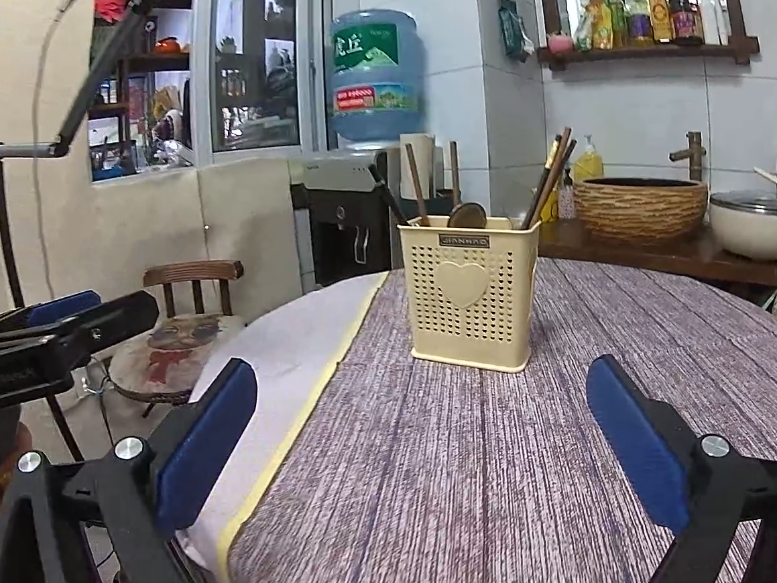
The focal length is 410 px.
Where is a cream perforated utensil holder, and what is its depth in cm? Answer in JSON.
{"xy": [470, 282], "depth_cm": 41.3}
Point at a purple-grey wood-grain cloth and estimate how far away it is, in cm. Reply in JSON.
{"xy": [451, 521], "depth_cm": 22.7}
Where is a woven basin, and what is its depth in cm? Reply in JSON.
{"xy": [619, 209], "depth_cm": 88.6}
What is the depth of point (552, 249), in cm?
98.2
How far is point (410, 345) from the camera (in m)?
0.49
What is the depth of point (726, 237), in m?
0.73
